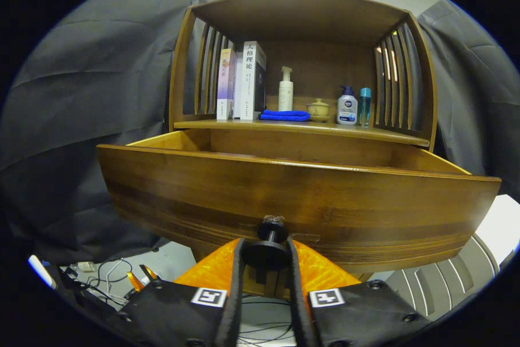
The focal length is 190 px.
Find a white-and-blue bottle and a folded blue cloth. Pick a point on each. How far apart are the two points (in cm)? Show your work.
White-and-blue bottle: at (347, 107), depth ≈ 50.9 cm
Folded blue cloth: at (284, 116), depth ≈ 49.1 cm
Offset across the image ≈ 19.9 cm
Depth offset = 50.9 - 49.1 = 1.8 cm
Total distance = sqrt(offset across the image^2 + depth offset^2) = sqrt(19.9^2 + 1.8^2) = 20.0 cm
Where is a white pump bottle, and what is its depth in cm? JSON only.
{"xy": [286, 90], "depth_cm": 51.9}
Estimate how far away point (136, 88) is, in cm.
66.8
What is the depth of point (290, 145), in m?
0.417
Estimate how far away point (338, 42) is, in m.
0.503
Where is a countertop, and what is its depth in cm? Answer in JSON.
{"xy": [391, 134], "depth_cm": 30.2}
